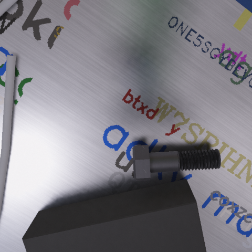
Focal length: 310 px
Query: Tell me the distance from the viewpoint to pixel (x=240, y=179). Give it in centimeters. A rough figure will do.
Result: Its depth is about 25 cm.
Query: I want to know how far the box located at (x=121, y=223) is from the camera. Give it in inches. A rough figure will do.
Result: Around 8 in.
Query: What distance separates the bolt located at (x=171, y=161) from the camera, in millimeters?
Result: I'd say 229 mm.
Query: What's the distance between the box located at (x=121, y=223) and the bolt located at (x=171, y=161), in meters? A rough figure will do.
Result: Close to 0.06 m.
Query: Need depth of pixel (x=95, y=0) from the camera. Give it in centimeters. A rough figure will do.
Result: 22 cm or so.
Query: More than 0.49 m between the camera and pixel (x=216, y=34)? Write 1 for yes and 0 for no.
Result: 0
